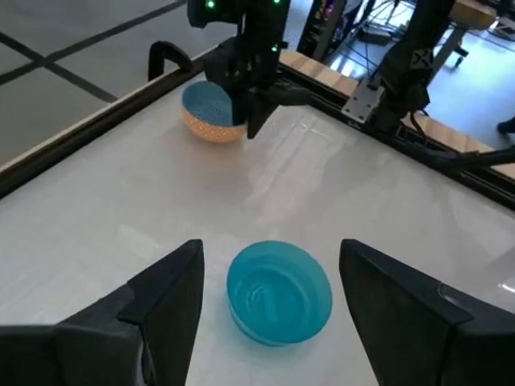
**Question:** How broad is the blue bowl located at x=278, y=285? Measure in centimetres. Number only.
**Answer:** 12

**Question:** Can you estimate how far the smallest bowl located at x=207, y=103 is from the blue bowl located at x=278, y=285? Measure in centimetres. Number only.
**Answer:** 31

